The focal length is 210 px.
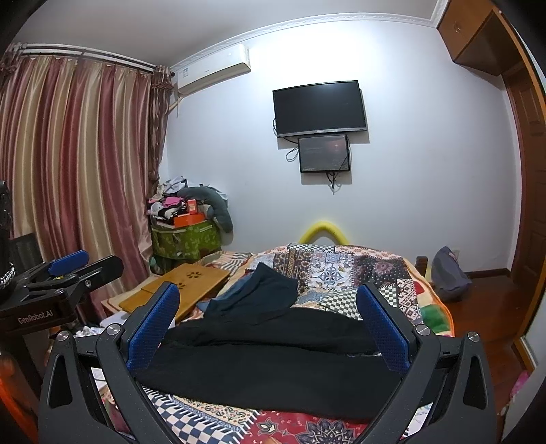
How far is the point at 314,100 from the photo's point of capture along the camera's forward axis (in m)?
1.43

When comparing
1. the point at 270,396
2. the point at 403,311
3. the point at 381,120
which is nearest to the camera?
the point at 270,396

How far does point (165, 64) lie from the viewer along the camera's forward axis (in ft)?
5.58

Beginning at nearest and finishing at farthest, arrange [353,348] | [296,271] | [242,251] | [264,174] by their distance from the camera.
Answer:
[353,348], [296,271], [264,174], [242,251]

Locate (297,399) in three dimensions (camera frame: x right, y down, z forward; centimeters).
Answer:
(4.9, 27.6, 25.2)

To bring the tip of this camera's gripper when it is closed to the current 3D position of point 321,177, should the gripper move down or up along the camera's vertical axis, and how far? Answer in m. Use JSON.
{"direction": "up", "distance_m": 0.431}

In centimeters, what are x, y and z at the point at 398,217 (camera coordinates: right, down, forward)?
(106.0, -7.4, 147.0)

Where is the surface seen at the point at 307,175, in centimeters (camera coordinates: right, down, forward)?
(33.5, -41.6, 166.6)

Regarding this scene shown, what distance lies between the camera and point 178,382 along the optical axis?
0.28m

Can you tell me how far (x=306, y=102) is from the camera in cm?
145.3

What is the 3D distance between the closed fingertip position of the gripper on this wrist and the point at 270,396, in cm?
27.2

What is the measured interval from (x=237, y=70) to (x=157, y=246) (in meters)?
1.85

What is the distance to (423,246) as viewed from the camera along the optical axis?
1.43 m

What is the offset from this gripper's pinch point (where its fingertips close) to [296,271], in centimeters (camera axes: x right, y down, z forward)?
(12.9, 15.9, 78.2)

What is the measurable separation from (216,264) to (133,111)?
5.848ft

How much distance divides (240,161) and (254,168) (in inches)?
5.95

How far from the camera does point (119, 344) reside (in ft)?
0.21

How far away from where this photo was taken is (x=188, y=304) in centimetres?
76.7

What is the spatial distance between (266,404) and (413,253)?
5.775 ft

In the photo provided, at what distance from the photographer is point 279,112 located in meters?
1.55

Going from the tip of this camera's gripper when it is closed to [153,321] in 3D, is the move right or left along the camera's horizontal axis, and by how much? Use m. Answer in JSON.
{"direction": "left", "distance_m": 0.056}

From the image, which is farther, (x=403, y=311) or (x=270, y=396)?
(x=403, y=311)

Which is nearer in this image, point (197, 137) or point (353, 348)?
point (353, 348)

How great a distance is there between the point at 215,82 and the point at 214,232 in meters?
1.54

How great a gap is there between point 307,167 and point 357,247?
0.81 meters

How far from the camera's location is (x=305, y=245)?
1.08 metres

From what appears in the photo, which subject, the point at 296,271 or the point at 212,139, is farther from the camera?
the point at 212,139
